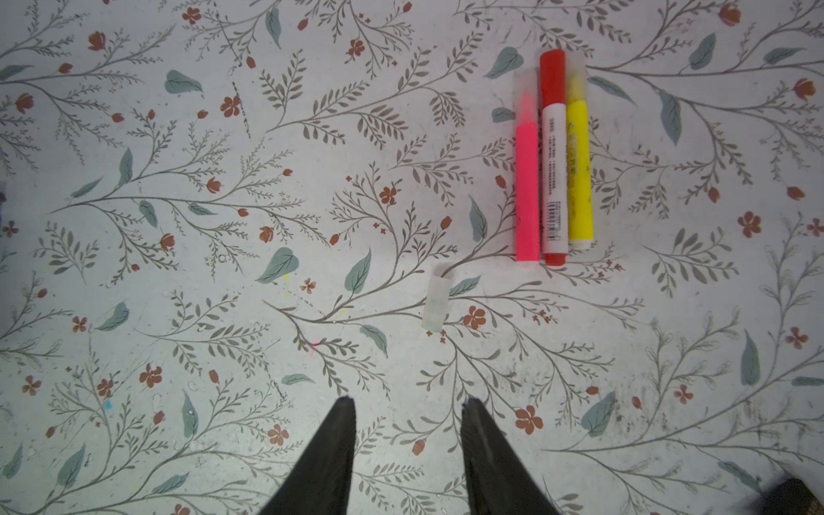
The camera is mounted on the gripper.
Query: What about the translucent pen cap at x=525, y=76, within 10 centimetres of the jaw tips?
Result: No
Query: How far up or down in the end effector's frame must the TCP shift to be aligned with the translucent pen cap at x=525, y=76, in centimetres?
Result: Up: 10.0 centimetres
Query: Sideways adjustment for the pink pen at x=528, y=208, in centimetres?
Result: Right: 8.6 centimetres
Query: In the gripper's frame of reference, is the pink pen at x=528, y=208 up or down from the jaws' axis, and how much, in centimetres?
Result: Up: 2.1 centimetres
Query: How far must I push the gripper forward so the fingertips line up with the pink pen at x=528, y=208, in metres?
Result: 0.130 metres
